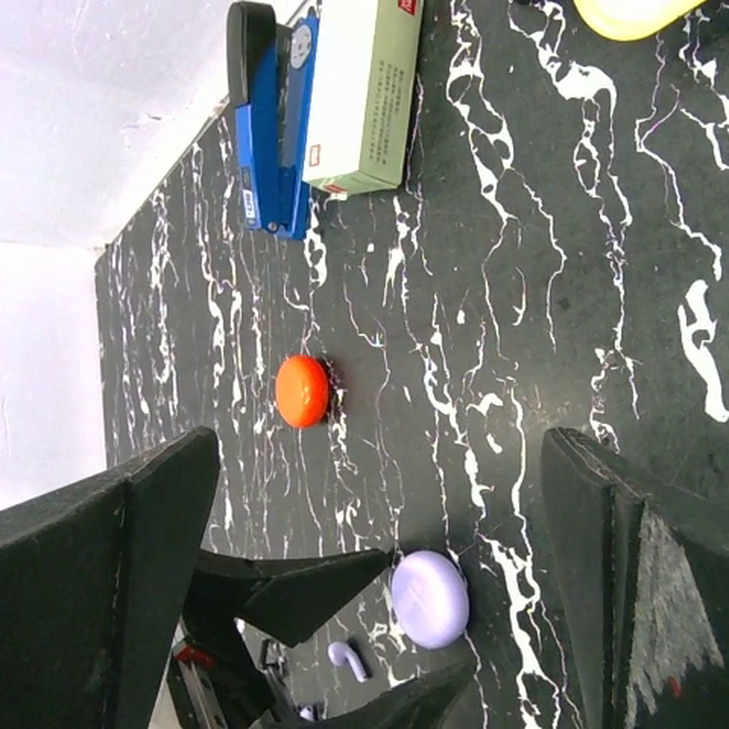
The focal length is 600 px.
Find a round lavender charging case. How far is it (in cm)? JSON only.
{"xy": [432, 606], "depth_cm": 30.1}
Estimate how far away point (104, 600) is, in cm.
8.8
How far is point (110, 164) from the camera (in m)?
0.657
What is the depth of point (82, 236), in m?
0.808
